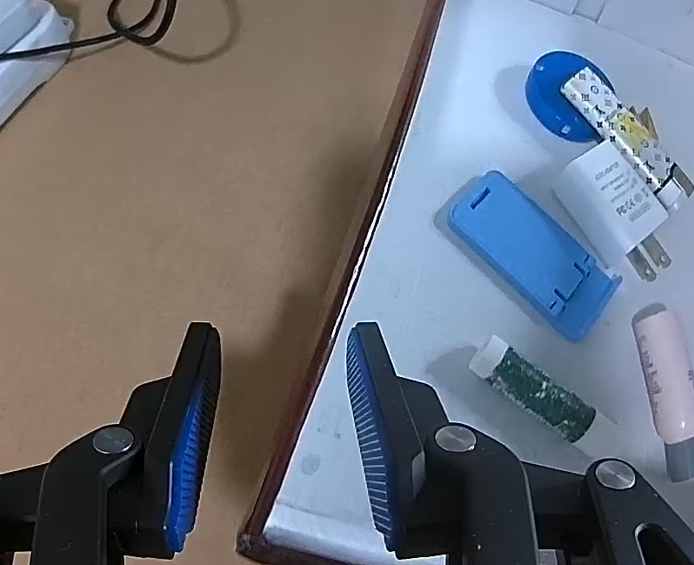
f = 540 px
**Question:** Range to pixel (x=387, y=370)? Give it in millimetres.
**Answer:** 102 mm

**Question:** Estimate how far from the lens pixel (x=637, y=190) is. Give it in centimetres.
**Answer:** 21.2 cm

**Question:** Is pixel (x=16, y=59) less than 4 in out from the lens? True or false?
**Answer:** false

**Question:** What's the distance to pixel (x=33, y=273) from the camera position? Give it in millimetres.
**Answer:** 197 mm

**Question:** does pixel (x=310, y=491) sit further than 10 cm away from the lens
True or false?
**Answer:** true

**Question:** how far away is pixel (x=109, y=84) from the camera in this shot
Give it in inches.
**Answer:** 9.2 in

